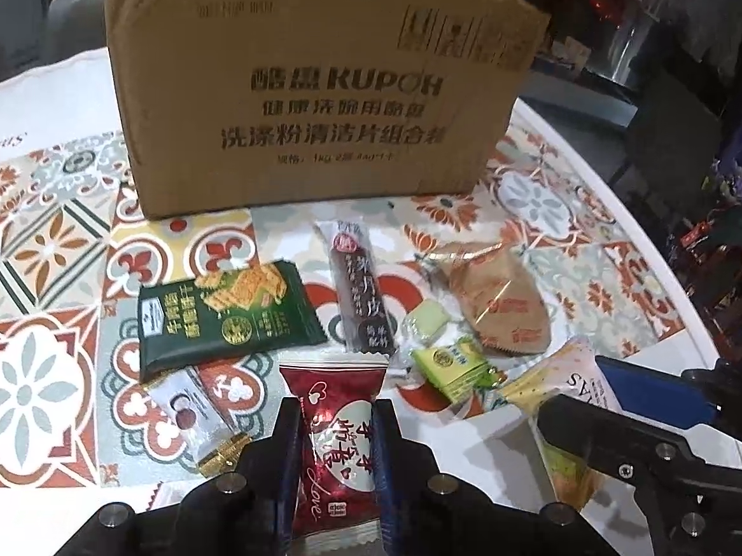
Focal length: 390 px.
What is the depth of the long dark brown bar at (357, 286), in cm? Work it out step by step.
Real size ≈ 2.1 cm
Edge pixels: (337, 292), (378, 282)
Size in pixels = sqrt((378 - 337)^2 + (292 - 282)^2) = 42 px
Depth = focal length * real size / size in pixels = 390 * 2.1 / 42 = 19.5 cm
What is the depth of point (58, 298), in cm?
18.1
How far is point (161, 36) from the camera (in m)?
0.126
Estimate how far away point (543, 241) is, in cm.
26.1
